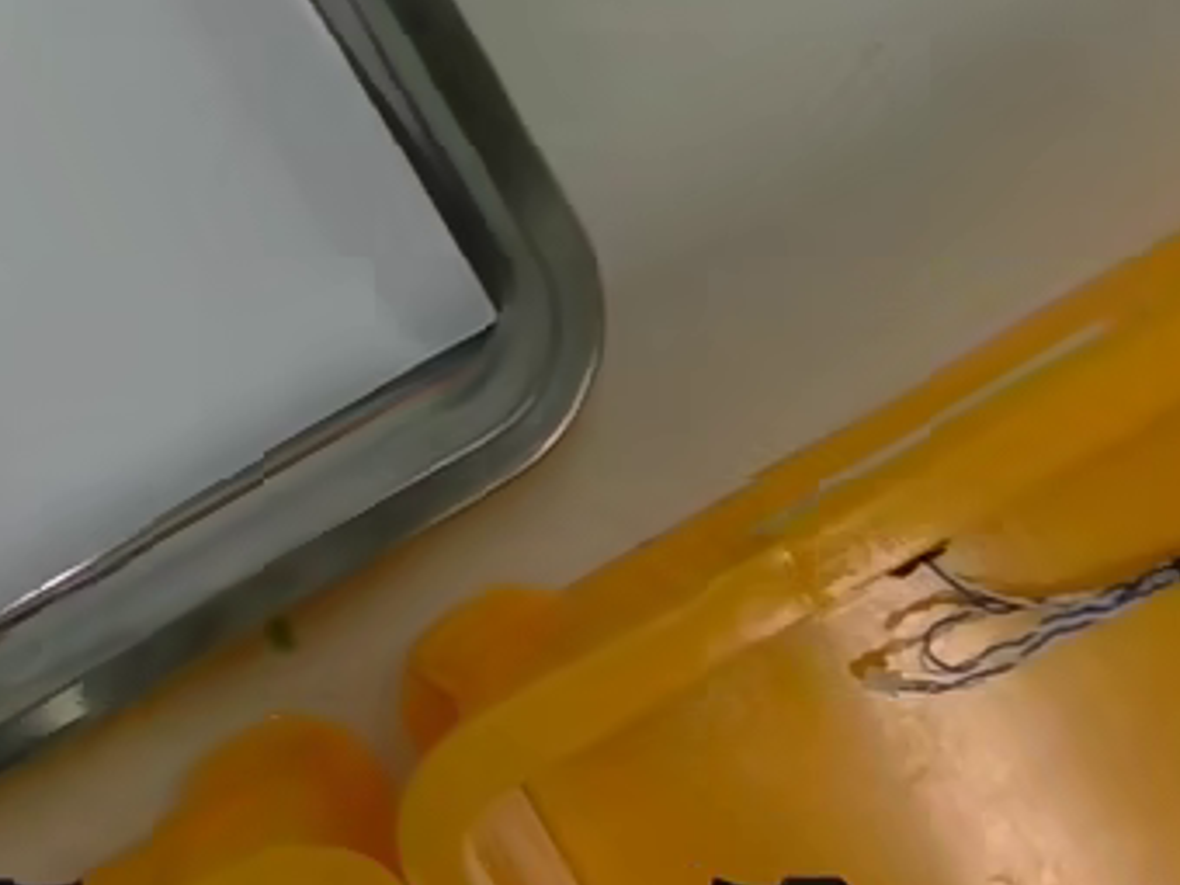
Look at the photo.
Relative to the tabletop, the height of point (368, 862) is 6.7 cm.
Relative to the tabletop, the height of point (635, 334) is 0.0 cm.
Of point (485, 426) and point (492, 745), point (485, 426) is lower.
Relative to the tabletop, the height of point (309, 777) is 2.1 cm.
